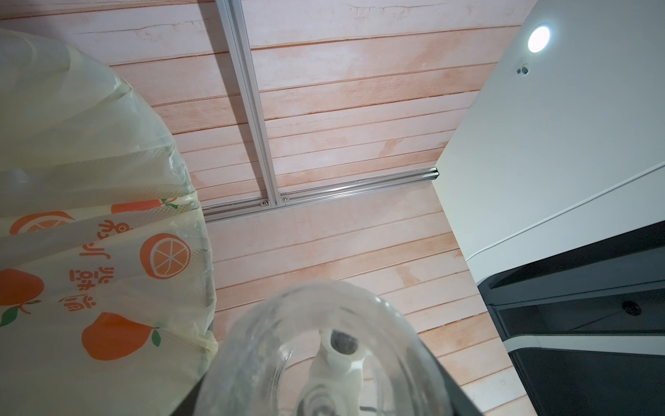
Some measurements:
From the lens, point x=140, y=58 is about 35.9 cm away.
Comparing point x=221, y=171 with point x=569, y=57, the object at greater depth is point x=569, y=57.
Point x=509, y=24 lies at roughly 49.6 cm from the camera.
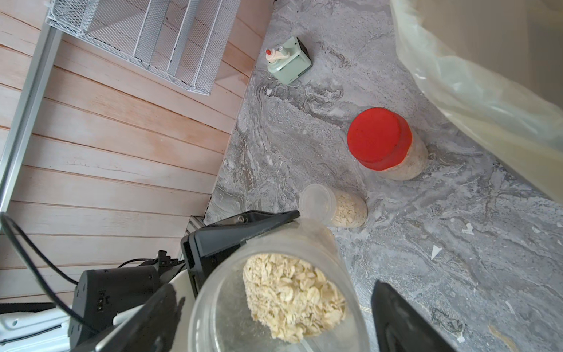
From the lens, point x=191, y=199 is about 77.9 cm away.
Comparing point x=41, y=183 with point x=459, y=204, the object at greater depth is point x=41, y=183.
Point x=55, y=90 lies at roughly 49.0 cm from the camera.
